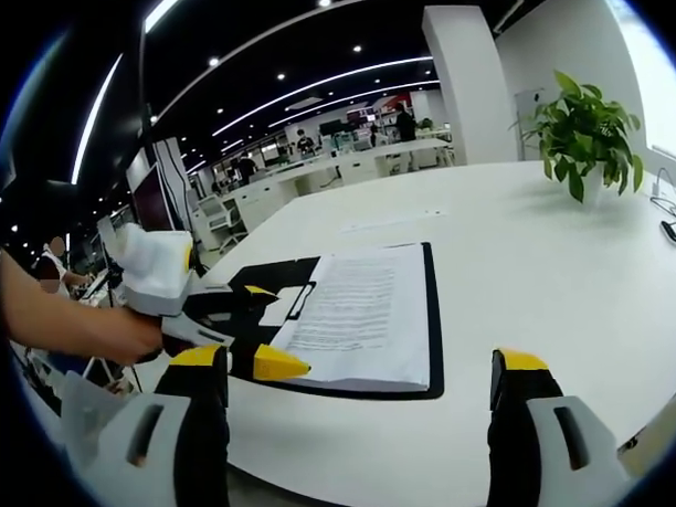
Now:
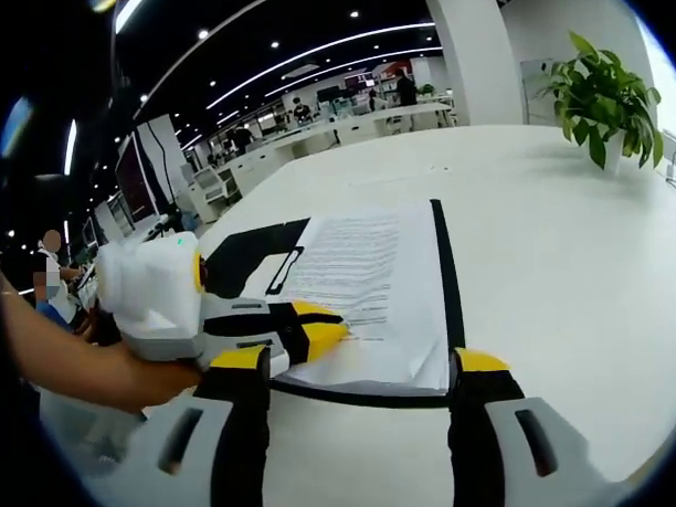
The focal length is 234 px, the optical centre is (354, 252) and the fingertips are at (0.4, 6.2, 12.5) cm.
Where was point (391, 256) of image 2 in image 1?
[389, 291]
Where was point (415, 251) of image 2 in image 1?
[408, 286]
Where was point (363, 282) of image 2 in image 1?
[367, 308]
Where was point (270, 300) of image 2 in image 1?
[291, 325]
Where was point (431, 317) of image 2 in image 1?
[418, 336]
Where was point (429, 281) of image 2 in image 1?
[417, 309]
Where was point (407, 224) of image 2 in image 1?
[401, 264]
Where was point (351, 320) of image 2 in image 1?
[358, 336]
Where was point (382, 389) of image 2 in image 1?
[381, 386]
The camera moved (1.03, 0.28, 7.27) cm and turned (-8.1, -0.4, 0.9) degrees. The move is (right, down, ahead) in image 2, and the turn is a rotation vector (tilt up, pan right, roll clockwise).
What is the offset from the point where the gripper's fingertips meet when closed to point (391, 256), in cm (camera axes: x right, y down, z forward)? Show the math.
Match in image 1: (389, 291)
Lens distortion: small
Without the rotation = (389, 291) rotated by (8.1, 0.4, -0.9) degrees = (391, 257)
Parallax in y = 257 - 256 = 1 px, too small to triangulate
Depth ≈ 27.0 cm
Right of the camera = (x - centre x) × depth / focal length = (391 - 354) × 27.0 / 234 = 4.3 cm
Down from the camera = (y - centre y) × depth / focal length = (256 - 252) × 27.0 / 234 = 0.5 cm
Offset = (right, down, depth) - fingertips = (4.3, 0.5, 27.0) - (0.4, 6.2, 12.5) = (3.9, -5.7, 14.5) cm
Would the fingertips close on that exact spot? no
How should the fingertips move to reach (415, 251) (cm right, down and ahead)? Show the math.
Match in image 1: (408, 286)
Lens distortion: small
Without the rotation = (408, 286) rotated by (8.1, 0.4, -0.9) degrees = (409, 252)
Parallax in x = 409 - 415 = -6 px, too small to triangulate
Depth ≈ 26.5 cm
Right of the camera ≈ 7.1 cm
Down from the camera ≈ -0.1 cm
Offset = (right, down, depth) - fingertips = (7.1, -0.1, 26.5) - (0.4, 6.2, 12.5) = (6.7, -6.3, 14.0) cm
Would the fingertips close on that exact spot? no
